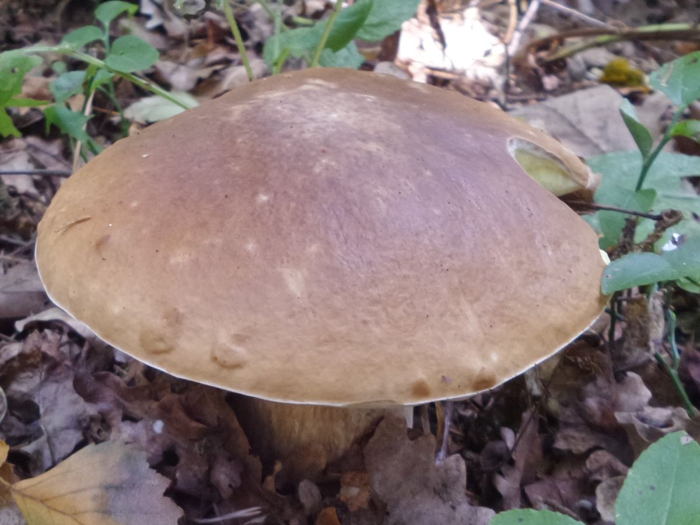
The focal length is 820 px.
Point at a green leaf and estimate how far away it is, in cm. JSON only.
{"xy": [636, 272], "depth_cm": 25.9}
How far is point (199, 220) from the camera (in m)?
0.246
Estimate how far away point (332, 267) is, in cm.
23.8
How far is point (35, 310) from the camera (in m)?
0.353
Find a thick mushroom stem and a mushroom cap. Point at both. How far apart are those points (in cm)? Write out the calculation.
Thick mushroom stem: pixel (304, 426), depth ≈ 29.6 cm
Mushroom cap: pixel (326, 245), depth ≈ 24.1 cm
Difference in the image plane ≈ 6.5 cm
Depth difference = 29.6 - 24.1 = 5.5 cm
Straight-line distance = sqrt(difference in the image plane^2 + depth difference^2) = sqrt(6.5^2 + 5.5^2) = 8.5 cm
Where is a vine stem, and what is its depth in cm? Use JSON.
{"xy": [105, 66], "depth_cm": 33.0}
